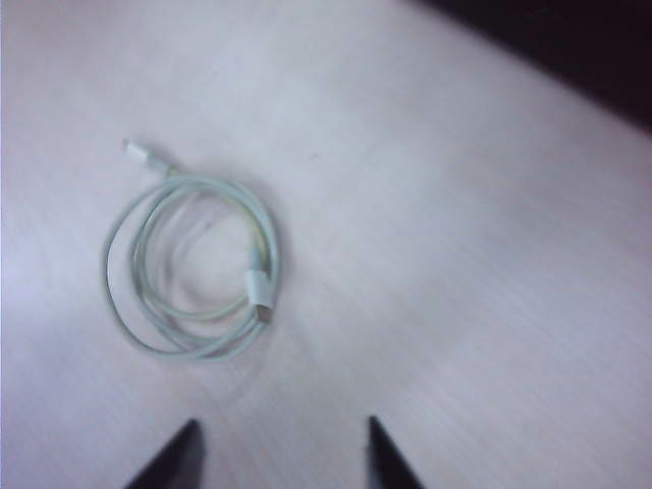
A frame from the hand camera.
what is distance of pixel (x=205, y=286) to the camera around 0.218 meters
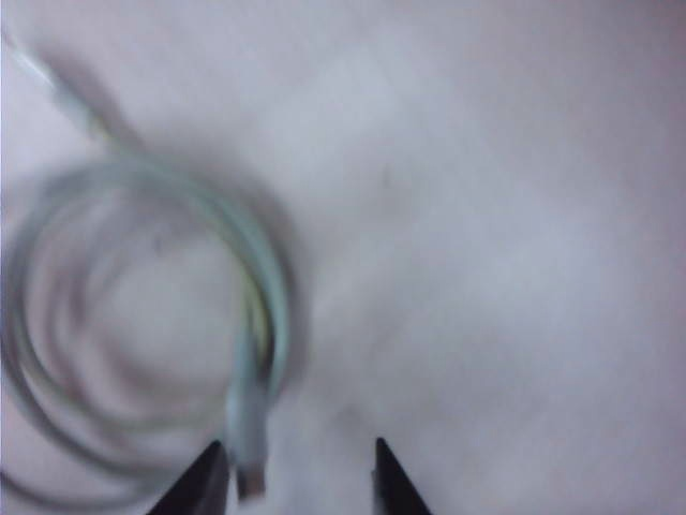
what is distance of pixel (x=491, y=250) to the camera around 0.117 meters
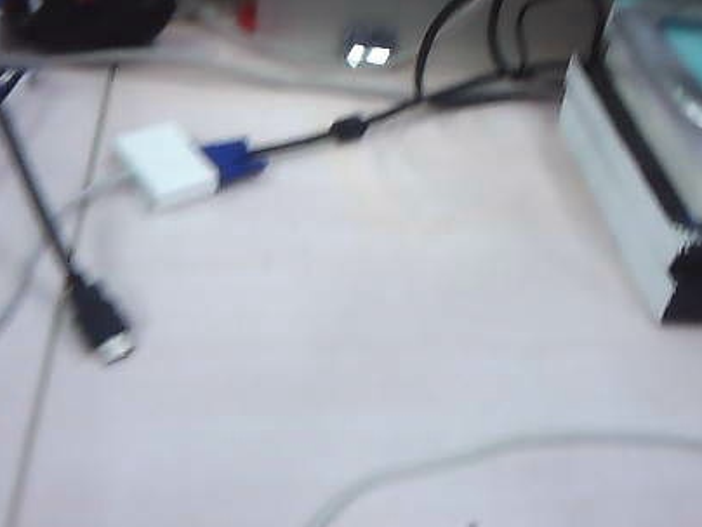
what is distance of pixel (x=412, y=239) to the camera around 0.475 meters
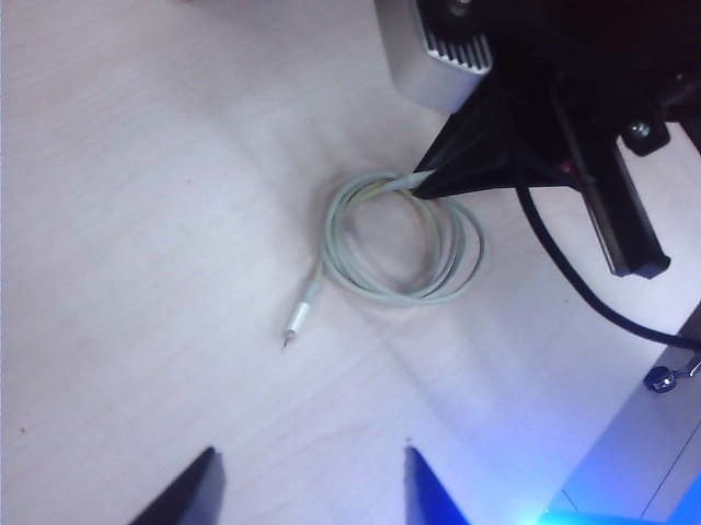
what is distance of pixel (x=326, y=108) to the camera around 0.270 meters
